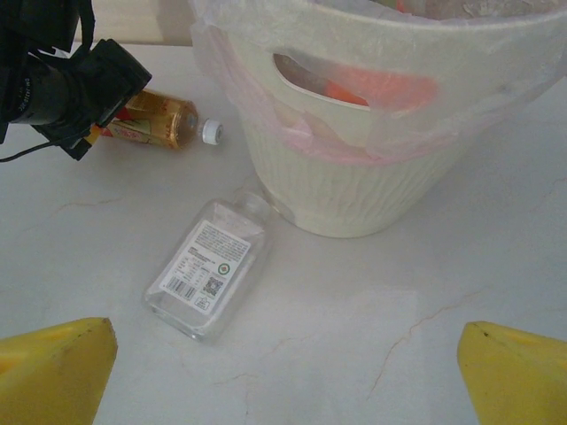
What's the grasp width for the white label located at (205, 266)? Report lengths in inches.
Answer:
About 2.3 in across.
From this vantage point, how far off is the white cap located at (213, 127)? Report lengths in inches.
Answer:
That's 17.2 in.
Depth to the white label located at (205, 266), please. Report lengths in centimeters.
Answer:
Maybe 35.7 cm.
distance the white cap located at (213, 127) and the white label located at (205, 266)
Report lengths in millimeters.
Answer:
They're about 180 mm apart.
